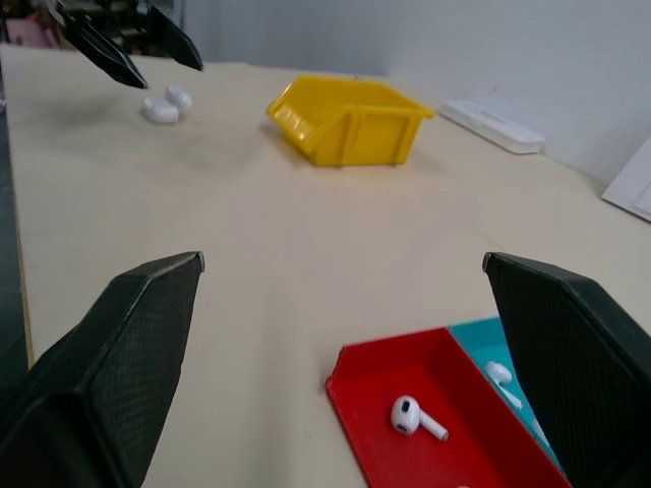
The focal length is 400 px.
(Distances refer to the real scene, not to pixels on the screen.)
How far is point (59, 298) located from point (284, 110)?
357mm

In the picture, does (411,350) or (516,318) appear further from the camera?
(411,350)

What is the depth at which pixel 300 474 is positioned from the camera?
18.7cm

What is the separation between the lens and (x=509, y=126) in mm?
765

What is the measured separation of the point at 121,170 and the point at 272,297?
211mm

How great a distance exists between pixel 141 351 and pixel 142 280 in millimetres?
12

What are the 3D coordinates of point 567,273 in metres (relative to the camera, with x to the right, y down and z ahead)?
(0.047, 0.006, 0.075)

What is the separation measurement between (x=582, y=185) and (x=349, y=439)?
0.649 m

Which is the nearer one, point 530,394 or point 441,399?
point 530,394

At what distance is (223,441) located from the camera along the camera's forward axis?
0.191 m

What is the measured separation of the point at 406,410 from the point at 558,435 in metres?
0.158

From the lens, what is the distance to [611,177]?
0.686 metres

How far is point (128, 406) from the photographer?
2.41 inches

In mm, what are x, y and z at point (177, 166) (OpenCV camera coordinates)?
(-144, -78, 405)

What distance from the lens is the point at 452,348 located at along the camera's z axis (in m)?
0.236

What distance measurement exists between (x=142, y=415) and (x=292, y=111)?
486mm

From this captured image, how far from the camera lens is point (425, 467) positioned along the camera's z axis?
20.1 cm

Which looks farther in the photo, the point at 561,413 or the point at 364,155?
the point at 364,155

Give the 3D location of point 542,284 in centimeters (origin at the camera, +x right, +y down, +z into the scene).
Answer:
(4.3, 0.8, 7.6)

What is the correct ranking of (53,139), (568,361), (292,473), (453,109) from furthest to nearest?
(453,109) > (53,139) > (292,473) > (568,361)

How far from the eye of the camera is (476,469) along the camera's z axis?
0.207m

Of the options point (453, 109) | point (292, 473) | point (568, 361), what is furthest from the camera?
point (453, 109)

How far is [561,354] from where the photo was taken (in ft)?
0.229
